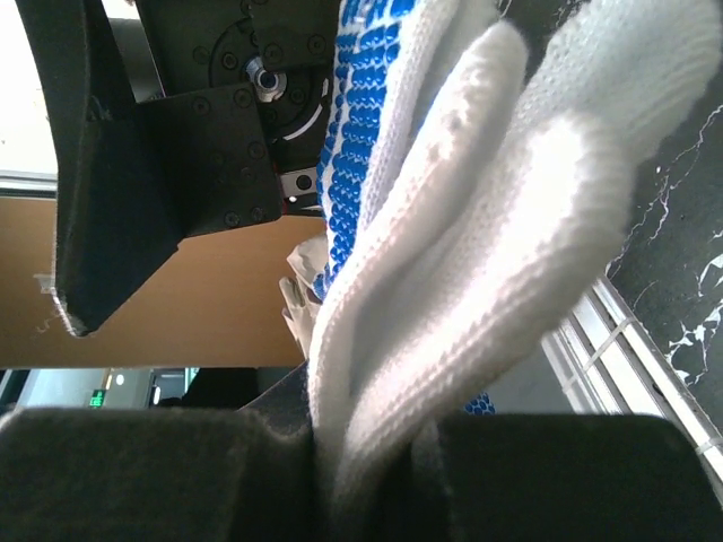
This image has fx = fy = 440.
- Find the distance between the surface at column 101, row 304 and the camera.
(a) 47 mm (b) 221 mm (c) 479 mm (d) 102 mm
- (d)
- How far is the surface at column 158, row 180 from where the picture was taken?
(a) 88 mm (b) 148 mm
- (b)
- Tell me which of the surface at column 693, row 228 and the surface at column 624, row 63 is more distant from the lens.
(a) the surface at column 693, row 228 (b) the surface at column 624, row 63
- (a)
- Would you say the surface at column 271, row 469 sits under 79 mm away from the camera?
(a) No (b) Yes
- (b)
